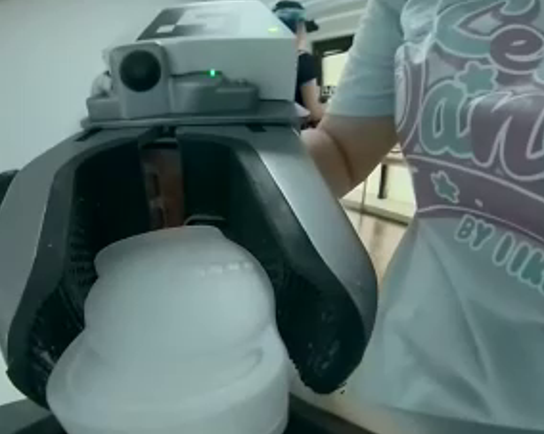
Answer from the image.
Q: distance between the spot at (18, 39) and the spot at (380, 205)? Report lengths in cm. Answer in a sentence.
The spot at (18, 39) and the spot at (380, 205) sit about 390.6 centimeters from each other.
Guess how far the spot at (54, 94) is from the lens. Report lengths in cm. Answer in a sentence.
The spot at (54, 94) appears at a camera distance of 221.6 centimeters.
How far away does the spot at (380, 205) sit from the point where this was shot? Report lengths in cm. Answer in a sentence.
The spot at (380, 205) appears at a camera distance of 300.8 centimeters.
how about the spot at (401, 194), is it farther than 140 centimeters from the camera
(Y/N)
Y
